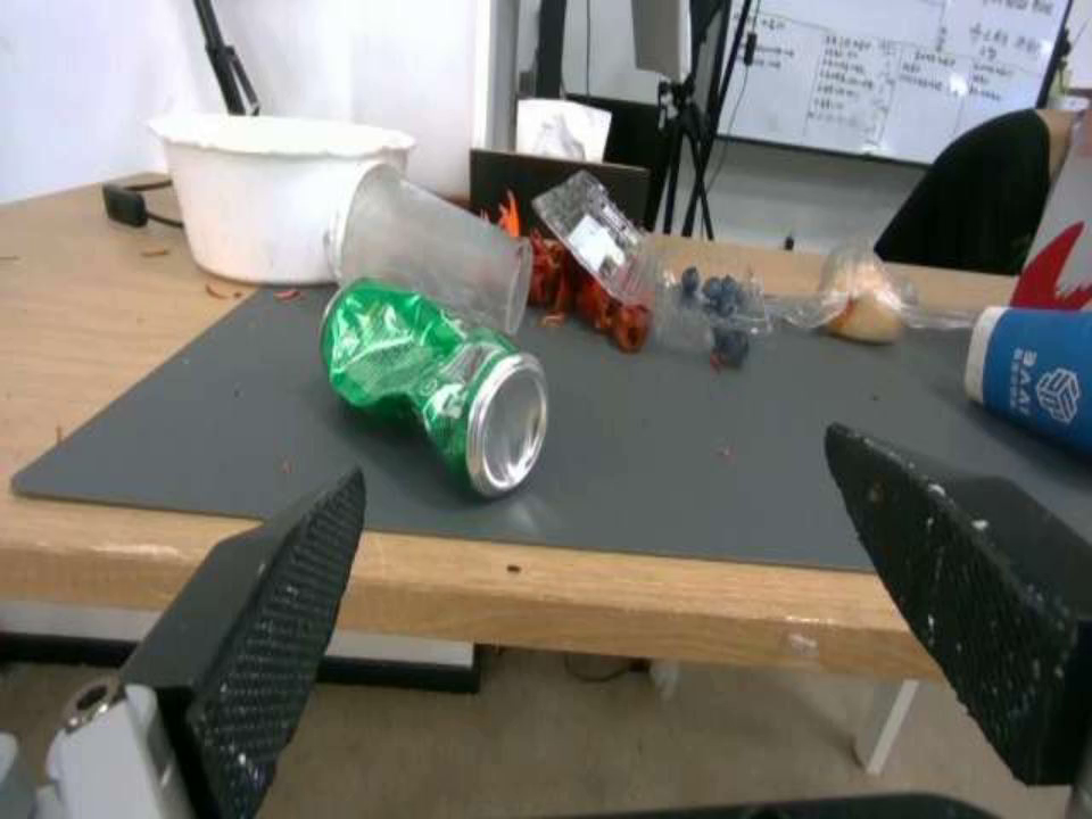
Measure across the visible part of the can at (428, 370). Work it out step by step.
Real size ≈ 14.2 cm
Edge pixels: (330, 302), (541, 448)
Apparent size = √((541 − 330)² + (448 − 302)²) = 257 px
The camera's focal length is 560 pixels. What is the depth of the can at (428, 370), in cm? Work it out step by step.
Depth = focal length × real size ÷ apparent size = 560 × 14.2 ÷ 257 = 30.9 cm
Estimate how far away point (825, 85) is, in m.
2.372
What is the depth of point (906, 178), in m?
2.690
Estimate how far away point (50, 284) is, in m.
0.434
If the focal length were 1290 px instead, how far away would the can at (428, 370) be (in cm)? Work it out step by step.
Depth = focal length × real size ÷ apparent size = 1290 × 14.2 ÷ 257 = 71.3 cm
